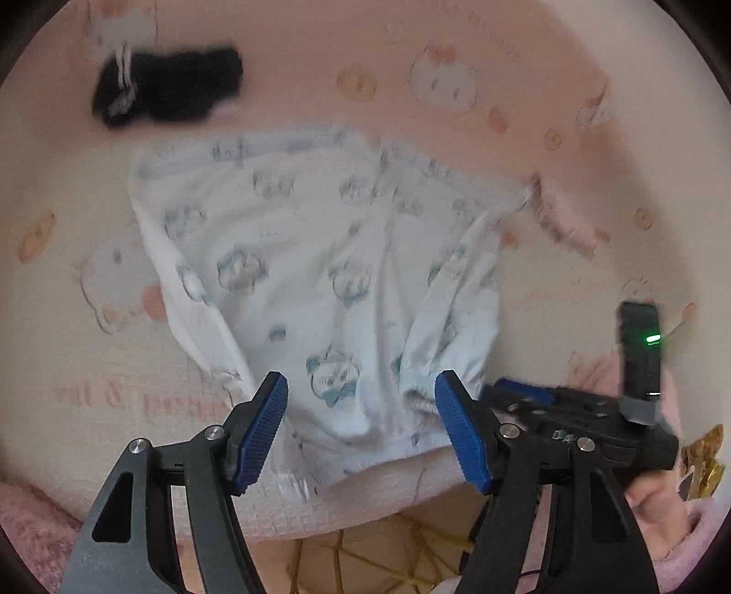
Please report the distance between the lens and the surface at (x=288, y=252). (Unit: inches) No need to be exact.

10 in

What's the z-distance of the surface at (x=254, y=509) from the camera? (Unit: inches) No need to be exact.

6 in

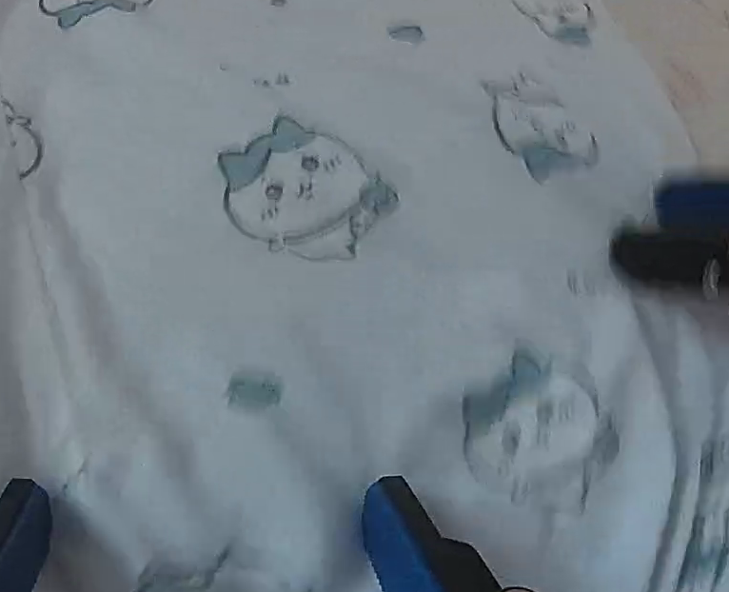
Please report the distance between the lens and the surface at (x=365, y=185). (Unit: inches) No need to be exact.

6 in

What's the z-distance of the surface at (x=111, y=152) from the camera? (Unit: inches) No need to be exact.

5 in

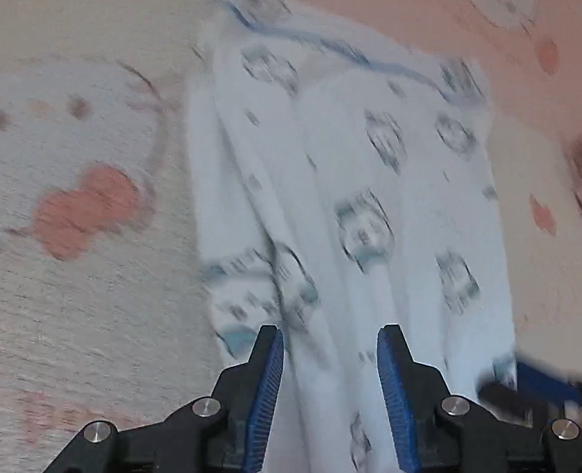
Please report the distance between the lens and the surface at (x=329, y=392). (Unit: inches) No need to be exact.

7 in

What's the z-distance of the surface at (x=487, y=251) from the camera? (Unit: inches) No need to be exact.

10 in

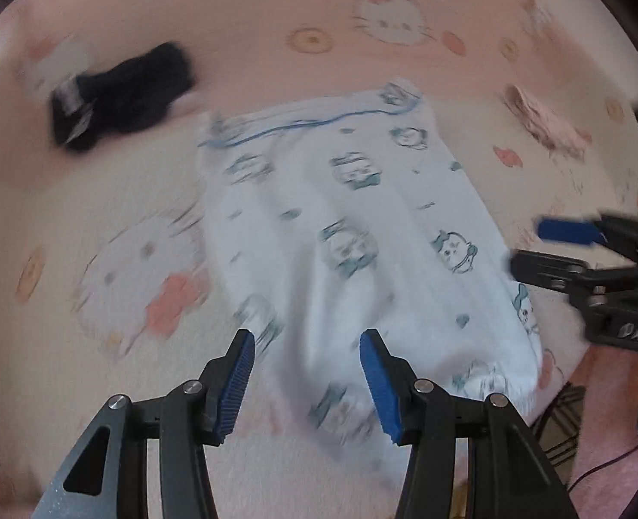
Please report the distance between the lens and the surface at (x=246, y=217). (Unit: inches) No need to be exact.

8 in

What's the z-distance of the surface at (x=188, y=146) from the camera? (Unit: inches) No need to be exact.

10 in

